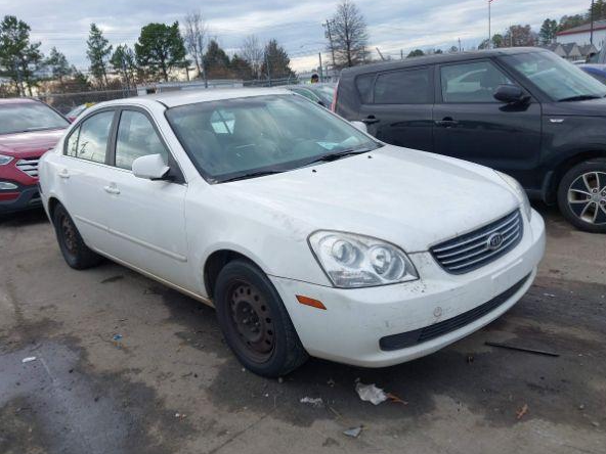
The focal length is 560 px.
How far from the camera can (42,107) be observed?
30.6ft

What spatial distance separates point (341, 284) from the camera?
8.81ft

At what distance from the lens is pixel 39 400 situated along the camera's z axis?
3.32 metres

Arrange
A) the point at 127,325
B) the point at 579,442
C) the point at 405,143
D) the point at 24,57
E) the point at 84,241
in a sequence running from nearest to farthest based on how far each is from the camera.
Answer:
the point at 579,442 < the point at 127,325 < the point at 84,241 < the point at 405,143 < the point at 24,57

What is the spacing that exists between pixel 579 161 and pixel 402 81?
220 centimetres

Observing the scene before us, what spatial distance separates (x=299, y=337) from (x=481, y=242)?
3.57ft

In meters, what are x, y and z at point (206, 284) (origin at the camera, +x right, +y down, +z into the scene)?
(-0.62, 0.37, 3.55)

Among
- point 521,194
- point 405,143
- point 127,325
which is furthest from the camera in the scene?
point 405,143

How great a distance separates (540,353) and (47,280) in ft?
14.5

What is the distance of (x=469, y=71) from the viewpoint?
20.2ft

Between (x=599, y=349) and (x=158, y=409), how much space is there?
2.60m

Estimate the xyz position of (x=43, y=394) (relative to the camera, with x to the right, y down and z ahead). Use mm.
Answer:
(-1585, 1022, 3387)

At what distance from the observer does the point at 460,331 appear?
2.89 m

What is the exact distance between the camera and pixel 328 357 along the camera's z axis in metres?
2.89

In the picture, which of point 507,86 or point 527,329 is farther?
point 507,86

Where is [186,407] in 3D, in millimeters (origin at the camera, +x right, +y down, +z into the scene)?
(-650, 1010, 3112)

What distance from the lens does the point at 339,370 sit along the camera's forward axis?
334 cm

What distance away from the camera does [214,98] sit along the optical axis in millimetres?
4209

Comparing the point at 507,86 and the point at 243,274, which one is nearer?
the point at 243,274

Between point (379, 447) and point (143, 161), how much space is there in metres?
2.20

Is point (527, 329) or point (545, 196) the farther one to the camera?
point (545, 196)

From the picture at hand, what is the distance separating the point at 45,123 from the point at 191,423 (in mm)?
7441

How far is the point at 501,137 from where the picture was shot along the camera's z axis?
229 inches
